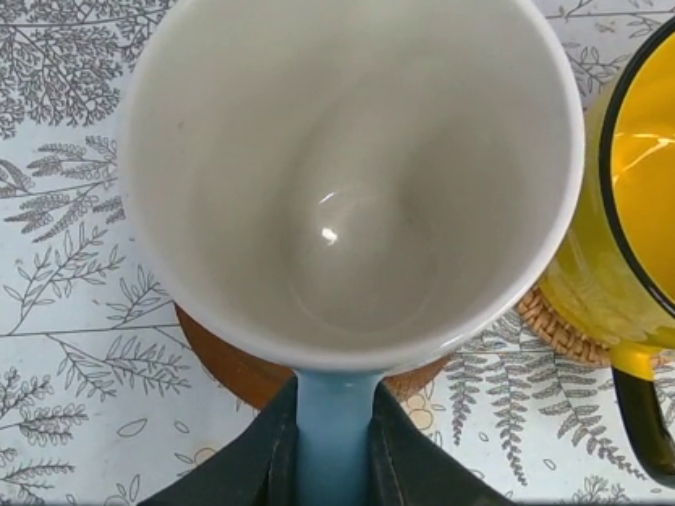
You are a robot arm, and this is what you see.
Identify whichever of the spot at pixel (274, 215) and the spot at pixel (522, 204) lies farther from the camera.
the spot at pixel (274, 215)

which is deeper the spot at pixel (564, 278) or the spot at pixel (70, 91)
the spot at pixel (70, 91)

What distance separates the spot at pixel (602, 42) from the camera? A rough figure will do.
about 10 in

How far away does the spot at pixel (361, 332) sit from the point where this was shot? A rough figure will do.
about 7 in

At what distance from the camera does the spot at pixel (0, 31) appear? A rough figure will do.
about 10 in

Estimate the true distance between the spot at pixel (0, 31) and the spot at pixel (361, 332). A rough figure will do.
about 7 in

